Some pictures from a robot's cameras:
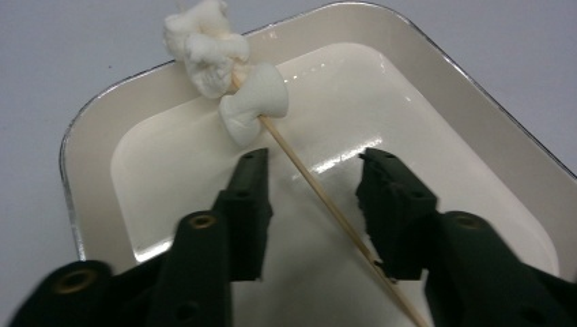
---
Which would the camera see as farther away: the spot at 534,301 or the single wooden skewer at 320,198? single wooden skewer at 320,198
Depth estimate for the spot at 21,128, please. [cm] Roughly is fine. 13
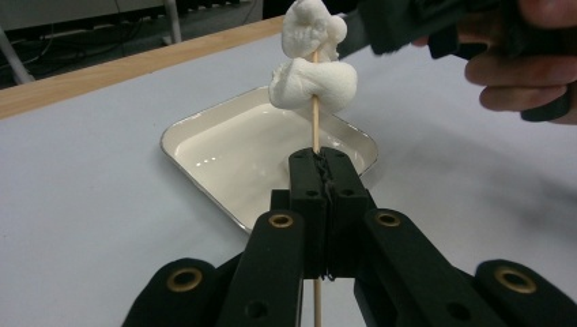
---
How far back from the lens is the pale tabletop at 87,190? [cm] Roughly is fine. 23
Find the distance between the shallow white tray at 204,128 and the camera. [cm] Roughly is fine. 29
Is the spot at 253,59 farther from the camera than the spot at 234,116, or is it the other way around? spot at 253,59
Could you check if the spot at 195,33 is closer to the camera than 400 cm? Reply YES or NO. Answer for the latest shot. YES.
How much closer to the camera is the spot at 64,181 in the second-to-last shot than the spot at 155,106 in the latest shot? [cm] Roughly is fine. 21
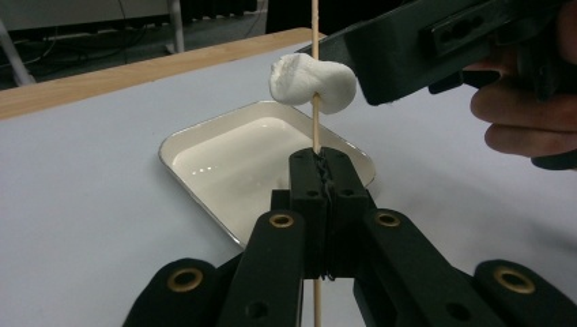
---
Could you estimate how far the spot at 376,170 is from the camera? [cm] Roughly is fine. 30
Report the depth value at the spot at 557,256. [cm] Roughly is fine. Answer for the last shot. 24
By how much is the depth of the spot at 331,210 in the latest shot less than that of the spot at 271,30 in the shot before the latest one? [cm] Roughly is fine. 45
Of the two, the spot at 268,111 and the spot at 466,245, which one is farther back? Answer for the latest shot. spot at 268,111
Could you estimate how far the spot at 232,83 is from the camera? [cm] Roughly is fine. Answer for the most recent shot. 38
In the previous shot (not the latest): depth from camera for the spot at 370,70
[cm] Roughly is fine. 41
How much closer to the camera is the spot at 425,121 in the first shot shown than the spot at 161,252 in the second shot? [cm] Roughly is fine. 7
